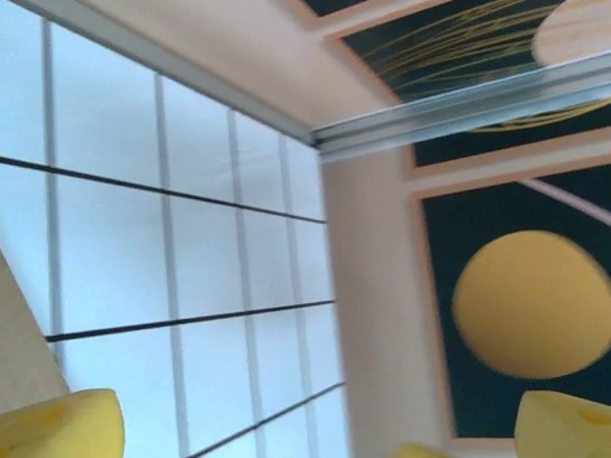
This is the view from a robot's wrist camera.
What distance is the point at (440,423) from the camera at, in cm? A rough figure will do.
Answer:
Around 63cm.
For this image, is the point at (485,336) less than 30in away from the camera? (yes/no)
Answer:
Yes.
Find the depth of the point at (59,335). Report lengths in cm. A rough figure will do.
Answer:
Around 30cm.
